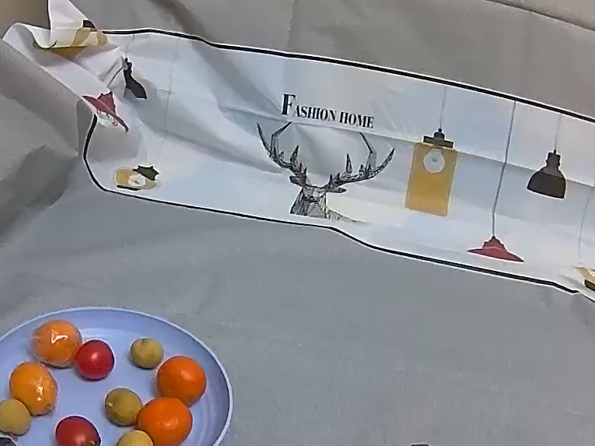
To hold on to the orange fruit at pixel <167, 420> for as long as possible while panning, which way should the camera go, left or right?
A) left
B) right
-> A)
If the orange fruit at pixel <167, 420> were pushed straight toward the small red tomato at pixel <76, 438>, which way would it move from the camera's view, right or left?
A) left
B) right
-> A)
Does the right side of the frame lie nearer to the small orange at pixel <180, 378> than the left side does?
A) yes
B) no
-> B)
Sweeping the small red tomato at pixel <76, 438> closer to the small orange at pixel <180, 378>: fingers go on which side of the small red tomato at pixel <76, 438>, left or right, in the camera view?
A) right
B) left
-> B)
